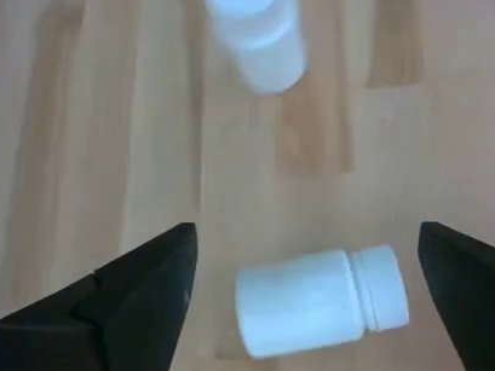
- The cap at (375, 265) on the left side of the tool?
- No.
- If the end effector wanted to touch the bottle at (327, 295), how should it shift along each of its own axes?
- 0.8 cm right, 4.7 cm down, 3.9 cm forward.
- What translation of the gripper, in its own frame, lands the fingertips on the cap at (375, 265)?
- 2.9 cm right, 3.7 cm down, 4.6 cm forward.
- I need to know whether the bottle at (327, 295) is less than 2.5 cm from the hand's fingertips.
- No.
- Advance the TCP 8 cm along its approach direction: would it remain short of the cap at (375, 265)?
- No.
